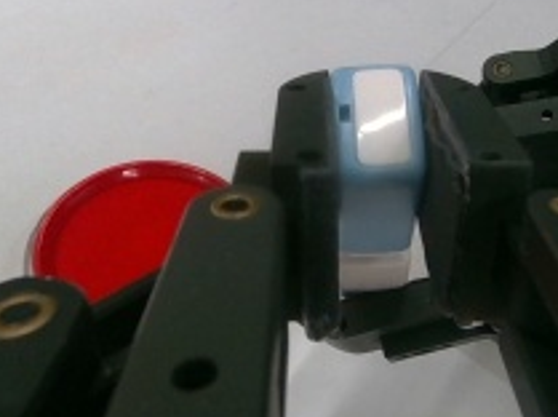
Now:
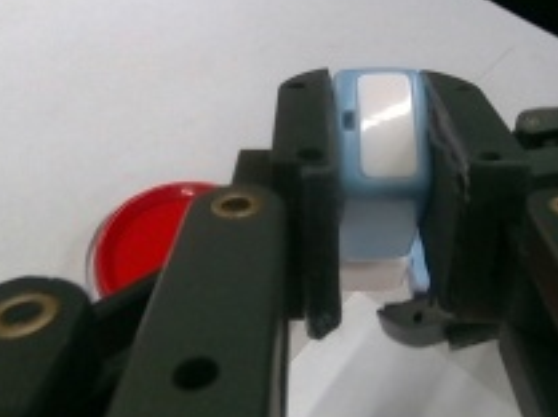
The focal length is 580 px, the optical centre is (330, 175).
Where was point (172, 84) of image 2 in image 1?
[131, 51]
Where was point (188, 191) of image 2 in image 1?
[143, 170]
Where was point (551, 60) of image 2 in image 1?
out of view
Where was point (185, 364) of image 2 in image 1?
on the gripper
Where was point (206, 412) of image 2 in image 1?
on the gripper
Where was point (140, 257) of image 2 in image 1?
[86, 250]
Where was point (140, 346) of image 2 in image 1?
on the gripper
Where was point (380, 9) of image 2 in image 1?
out of view
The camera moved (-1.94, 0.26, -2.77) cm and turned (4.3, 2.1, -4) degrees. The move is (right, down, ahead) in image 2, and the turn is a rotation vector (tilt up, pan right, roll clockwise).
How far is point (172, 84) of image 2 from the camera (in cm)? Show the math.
Same point in image 1: (131, 51)
Lens distortion: small
Without the rotation = (131, 51) rotated by (-4.3, -2.1, 4) degrees = (118, 80)
Parallax in x = 118 − 172 = -54 px
Pixels from centre = 118 − 330 = -212 px
Depth = (focal length × move right − pixels from centre × move ahead) ÷ parallax = (580 × (-1.94) − (-212) × (-2.77)) ÷ (-54) = (-1125.2 − 587.24) ÷ (-54) = -1712.44 ÷ (-54) = 31.7 cm
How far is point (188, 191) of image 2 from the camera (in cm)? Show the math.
Same point in image 1: (143, 170)
Lens distortion: small
Without the rotation = (143, 170) rotated by (-4.3, -2.1, 4) degrees = (118, 200)
Parallax in x = 118 − 188 = -70 px
Pixels from centre = 118 − 330 = -212 px
Depth = (focal length × move right − pixels from centre × move ahead) ÷ parallax = (580 × (-1.94) − (-212) × (-2.77)) ÷ (-70) = (-1125.2 − 587.24) ÷ (-70) = -1712.44 ÷ (-70) = 24.5 cm
